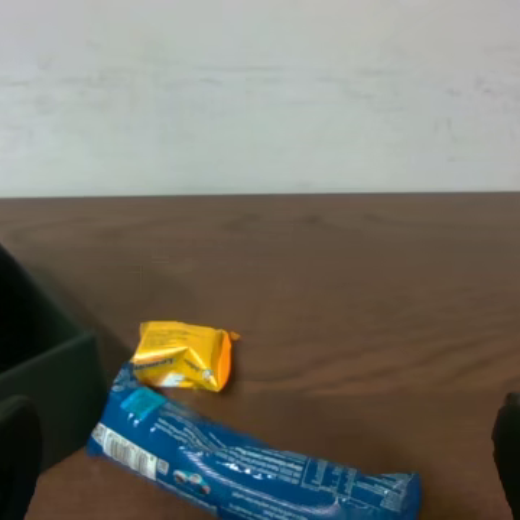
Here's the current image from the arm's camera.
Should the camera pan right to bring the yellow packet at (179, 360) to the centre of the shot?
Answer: no
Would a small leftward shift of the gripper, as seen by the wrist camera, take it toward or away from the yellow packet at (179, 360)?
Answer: toward
